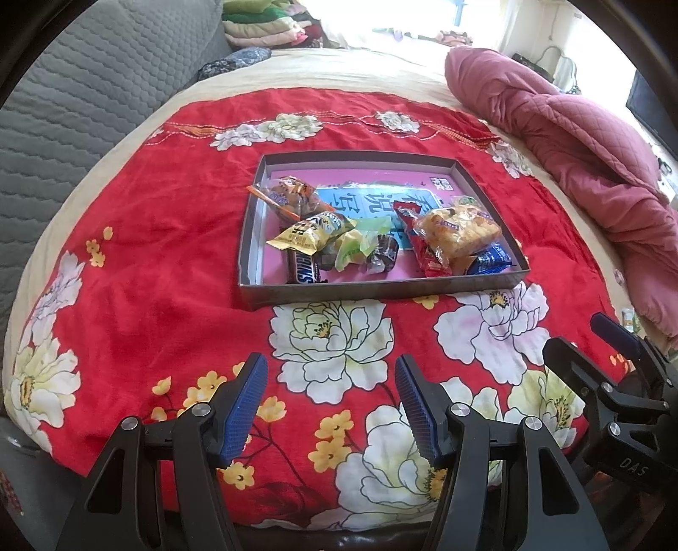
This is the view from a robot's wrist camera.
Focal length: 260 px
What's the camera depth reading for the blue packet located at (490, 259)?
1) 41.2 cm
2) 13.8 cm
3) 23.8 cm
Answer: 3) 23.8 cm
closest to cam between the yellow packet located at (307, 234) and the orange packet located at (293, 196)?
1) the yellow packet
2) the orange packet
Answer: 1) the yellow packet
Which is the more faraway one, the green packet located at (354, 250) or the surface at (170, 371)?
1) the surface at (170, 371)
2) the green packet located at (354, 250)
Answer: 2) the green packet located at (354, 250)
